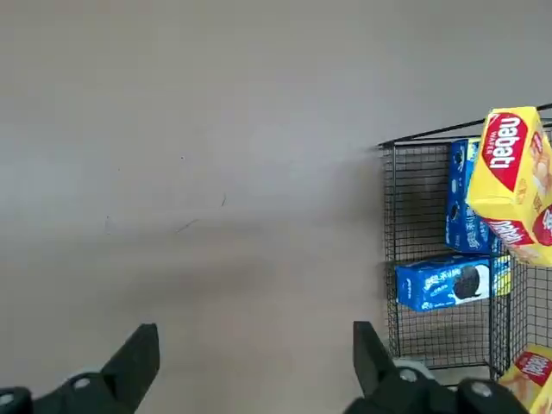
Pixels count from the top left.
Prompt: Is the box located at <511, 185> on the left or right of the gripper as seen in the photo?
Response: Right.

